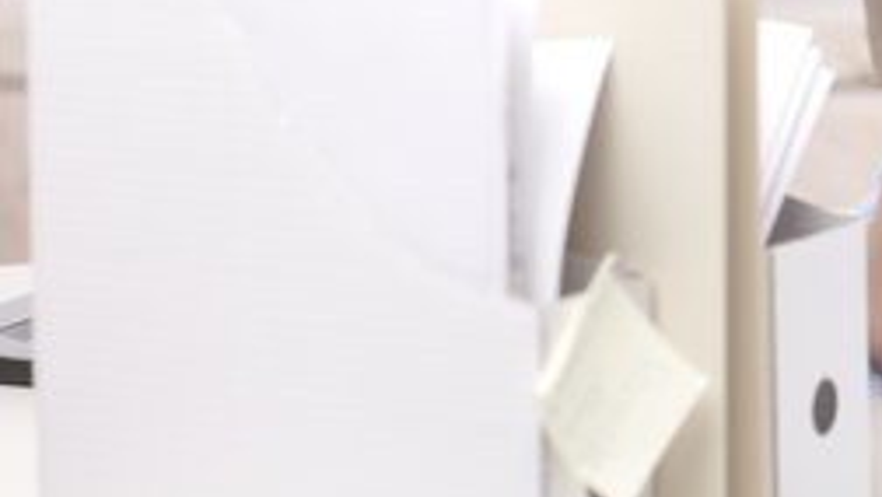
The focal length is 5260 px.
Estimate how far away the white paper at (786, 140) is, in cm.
242.9
